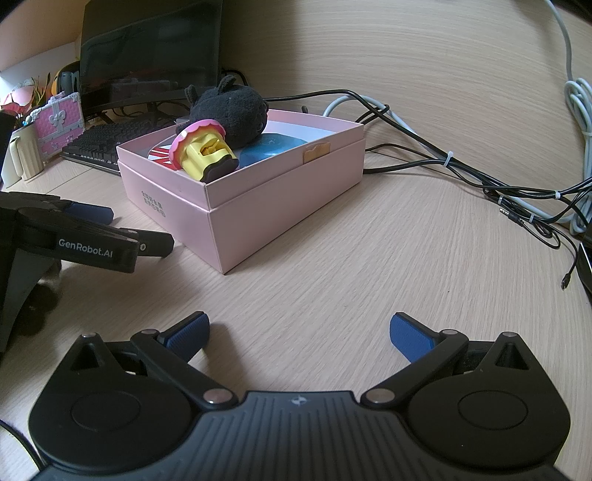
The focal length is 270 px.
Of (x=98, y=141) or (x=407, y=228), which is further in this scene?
(x=98, y=141)

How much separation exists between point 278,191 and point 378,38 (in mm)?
293

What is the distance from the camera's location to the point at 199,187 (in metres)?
0.150

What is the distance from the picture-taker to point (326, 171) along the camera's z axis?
0.238 metres

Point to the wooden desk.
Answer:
(370, 266)

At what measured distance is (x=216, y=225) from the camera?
0.163 m

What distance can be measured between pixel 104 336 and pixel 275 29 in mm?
488

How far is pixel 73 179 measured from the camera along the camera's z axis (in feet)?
1.224

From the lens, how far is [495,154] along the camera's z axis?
0.899 ft

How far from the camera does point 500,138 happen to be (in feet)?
0.851

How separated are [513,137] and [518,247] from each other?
0.496ft

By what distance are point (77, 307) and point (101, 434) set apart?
0.580 feet

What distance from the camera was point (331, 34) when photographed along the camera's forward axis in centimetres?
31.9

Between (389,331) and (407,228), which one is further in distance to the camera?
(407,228)

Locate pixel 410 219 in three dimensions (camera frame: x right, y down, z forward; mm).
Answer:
(107, -30, 245)

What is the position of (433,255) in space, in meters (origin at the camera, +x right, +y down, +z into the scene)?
(0.110, 0.003, 0.205)

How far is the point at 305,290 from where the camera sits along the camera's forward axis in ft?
0.586

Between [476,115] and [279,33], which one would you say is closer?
[476,115]
